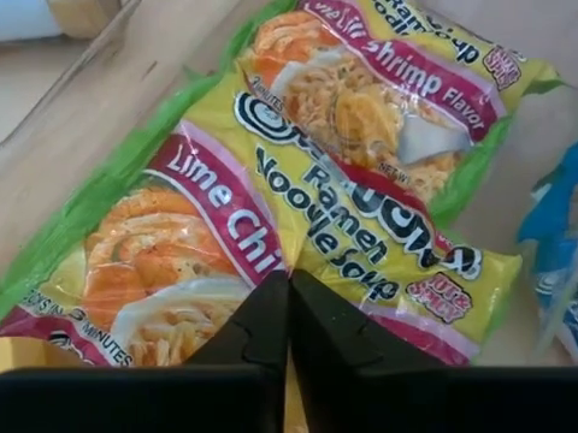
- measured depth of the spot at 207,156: 4.4 in.
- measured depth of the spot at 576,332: 6.2 in.
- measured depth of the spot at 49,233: 4.3 in.
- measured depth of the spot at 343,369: 2.4 in.
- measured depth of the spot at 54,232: 4.3 in.
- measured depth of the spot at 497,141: 7.2 in.
